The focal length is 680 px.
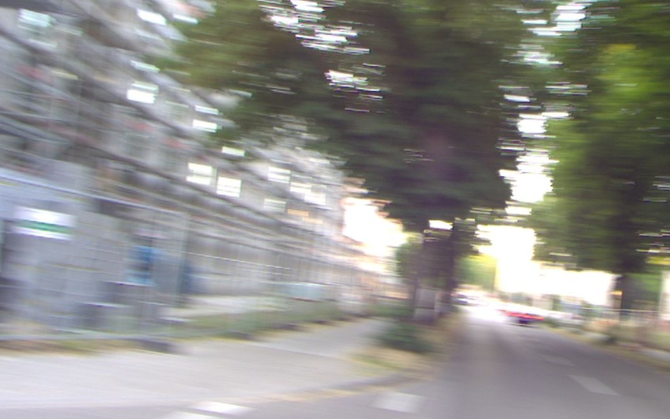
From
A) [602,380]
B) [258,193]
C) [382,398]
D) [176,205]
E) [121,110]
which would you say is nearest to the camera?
[382,398]

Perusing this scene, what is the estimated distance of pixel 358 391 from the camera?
9.39 m

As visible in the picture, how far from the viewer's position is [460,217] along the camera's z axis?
1615cm

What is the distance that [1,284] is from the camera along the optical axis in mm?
13363

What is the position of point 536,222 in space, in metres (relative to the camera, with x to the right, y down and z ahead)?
(16.52, 0.87, 54.25)

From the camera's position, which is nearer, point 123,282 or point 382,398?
point 382,398

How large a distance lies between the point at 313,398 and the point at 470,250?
43.1 meters

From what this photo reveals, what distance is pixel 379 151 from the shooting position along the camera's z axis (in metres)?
15.0

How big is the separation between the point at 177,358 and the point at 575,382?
8.84 meters

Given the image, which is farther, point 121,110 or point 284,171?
point 284,171

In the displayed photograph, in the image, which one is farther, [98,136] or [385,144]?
[98,136]

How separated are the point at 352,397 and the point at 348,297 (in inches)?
606

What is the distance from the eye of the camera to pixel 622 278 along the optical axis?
1228 inches

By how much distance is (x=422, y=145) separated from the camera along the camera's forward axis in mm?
16461

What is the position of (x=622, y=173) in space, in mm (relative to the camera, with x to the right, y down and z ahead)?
(12705, -1636, 28959)

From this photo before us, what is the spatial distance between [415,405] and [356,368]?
3.06 metres

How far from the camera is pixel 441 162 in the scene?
1595 cm

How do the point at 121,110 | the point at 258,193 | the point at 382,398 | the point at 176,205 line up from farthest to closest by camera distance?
the point at 258,193, the point at 176,205, the point at 121,110, the point at 382,398

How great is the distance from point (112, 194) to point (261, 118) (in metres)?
14.0

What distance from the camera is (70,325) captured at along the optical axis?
15.1 m

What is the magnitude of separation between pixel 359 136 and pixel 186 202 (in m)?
21.3

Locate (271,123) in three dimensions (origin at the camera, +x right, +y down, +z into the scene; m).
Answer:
(-1.51, -2.03, 17.84)

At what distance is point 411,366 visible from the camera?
13628 mm
